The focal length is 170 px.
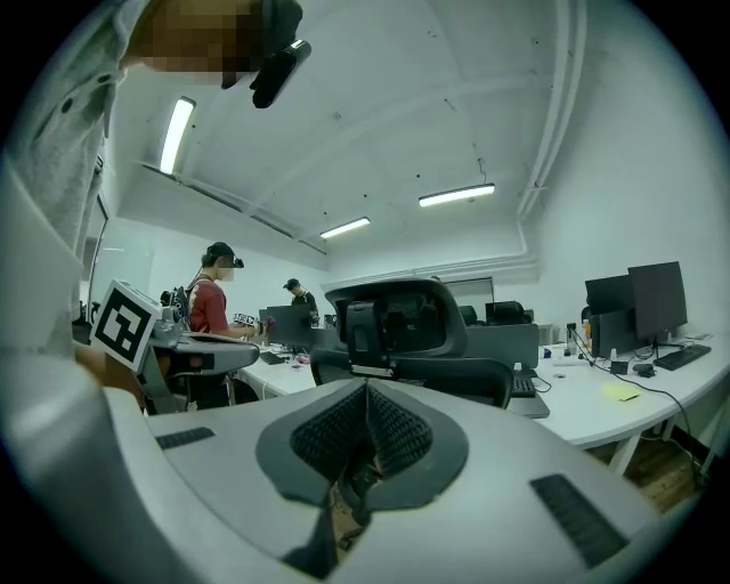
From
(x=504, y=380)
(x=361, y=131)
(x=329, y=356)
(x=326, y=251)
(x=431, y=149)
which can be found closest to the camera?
(x=504, y=380)

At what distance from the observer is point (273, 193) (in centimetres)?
286.1

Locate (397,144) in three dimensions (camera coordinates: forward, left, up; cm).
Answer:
(206.5, -46.3, 216.8)

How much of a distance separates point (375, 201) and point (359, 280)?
1949 millimetres

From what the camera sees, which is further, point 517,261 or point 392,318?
point 517,261

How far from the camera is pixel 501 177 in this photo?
231.0 cm

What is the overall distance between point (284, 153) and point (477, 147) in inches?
117.59

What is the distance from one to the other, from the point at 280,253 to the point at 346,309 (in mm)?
4237

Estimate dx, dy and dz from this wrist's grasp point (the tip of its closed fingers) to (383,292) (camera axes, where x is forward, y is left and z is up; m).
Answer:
(0.210, -0.040, 0.051)

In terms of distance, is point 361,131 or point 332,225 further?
point 332,225

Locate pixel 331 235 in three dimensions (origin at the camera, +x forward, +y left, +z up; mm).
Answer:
(3526, 737, 1188)

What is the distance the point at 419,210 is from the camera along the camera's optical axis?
3521 mm

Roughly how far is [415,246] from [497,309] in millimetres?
2493

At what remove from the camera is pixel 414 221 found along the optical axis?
152.80 inches

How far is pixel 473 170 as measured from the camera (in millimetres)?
2339

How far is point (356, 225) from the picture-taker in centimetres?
321.9

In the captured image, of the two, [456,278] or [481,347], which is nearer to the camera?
[481,347]

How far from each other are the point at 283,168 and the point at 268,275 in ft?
7.507

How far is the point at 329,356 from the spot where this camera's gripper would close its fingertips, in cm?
34.3

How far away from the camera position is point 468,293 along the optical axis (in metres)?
3.606

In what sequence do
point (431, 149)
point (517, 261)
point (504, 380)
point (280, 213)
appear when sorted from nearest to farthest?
point (504, 380)
point (431, 149)
point (517, 261)
point (280, 213)

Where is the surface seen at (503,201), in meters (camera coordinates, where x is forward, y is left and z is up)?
(2.797, -2.873, 1.886)

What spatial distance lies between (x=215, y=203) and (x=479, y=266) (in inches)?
224.05

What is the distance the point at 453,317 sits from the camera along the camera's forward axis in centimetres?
31.8

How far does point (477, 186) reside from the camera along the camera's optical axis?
2.076m

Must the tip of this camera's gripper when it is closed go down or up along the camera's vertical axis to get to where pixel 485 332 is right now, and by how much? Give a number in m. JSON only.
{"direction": "down", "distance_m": 0.165}

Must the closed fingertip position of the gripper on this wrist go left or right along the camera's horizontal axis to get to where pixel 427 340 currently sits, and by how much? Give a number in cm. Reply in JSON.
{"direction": "right", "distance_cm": 12.9}
